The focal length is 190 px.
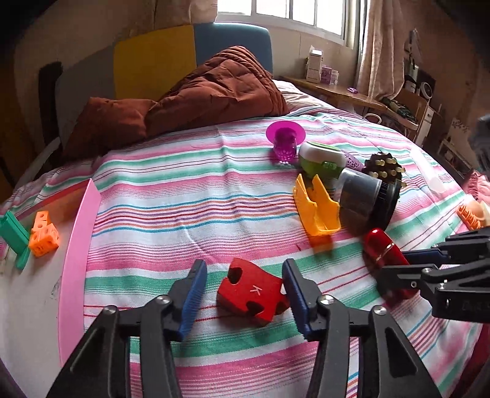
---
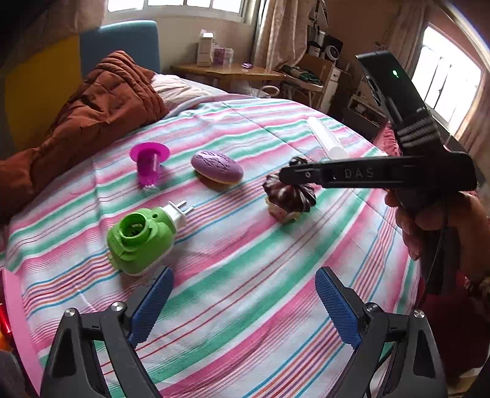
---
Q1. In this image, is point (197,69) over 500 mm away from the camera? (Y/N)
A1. Y.

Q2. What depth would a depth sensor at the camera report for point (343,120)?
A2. Roughly 2019 mm.

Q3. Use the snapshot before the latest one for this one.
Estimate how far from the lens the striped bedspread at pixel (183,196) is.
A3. Its depth is about 185 mm.

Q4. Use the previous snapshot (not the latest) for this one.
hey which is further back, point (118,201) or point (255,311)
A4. point (118,201)

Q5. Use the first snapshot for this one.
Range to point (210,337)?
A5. Roughly 96 mm.

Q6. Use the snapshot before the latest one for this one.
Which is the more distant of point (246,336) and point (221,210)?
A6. The more distant is point (221,210).

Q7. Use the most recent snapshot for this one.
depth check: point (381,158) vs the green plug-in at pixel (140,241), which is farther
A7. The green plug-in at pixel (140,241) sits farther back.

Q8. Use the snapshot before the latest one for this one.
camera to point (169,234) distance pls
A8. Approximately 152 mm.

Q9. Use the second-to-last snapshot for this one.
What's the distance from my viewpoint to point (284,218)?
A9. Estimated at 170 mm.

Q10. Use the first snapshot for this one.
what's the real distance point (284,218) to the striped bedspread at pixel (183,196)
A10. Close to 102 mm.

